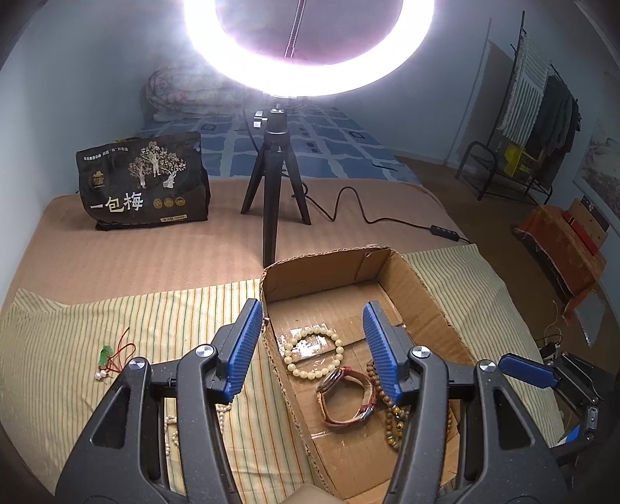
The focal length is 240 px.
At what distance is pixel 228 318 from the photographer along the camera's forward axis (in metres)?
0.246

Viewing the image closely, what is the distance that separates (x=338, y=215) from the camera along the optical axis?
0.420 meters

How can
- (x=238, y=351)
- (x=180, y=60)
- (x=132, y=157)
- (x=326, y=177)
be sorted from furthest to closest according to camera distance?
1. (x=180, y=60)
2. (x=326, y=177)
3. (x=132, y=157)
4. (x=238, y=351)

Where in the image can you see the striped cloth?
[77,333]

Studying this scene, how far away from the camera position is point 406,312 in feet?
0.867

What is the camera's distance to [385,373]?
0.076m

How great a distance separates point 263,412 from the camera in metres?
0.180

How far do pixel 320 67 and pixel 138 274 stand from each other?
33.5cm

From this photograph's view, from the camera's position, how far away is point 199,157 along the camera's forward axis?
0.967ft

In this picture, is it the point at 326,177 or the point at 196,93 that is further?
the point at 196,93

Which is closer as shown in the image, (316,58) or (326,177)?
(316,58)

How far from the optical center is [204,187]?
32.3 centimetres

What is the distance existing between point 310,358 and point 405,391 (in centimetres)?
17.7

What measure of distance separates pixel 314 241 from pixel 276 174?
131 mm

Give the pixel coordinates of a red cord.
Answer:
(110, 355)

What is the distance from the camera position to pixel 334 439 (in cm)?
16.3

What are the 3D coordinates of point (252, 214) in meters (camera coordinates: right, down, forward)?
(-0.098, -0.050, 0.392)

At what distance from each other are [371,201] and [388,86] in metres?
1.336

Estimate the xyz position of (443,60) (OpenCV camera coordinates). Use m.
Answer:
(0.959, -1.331, 1.130)
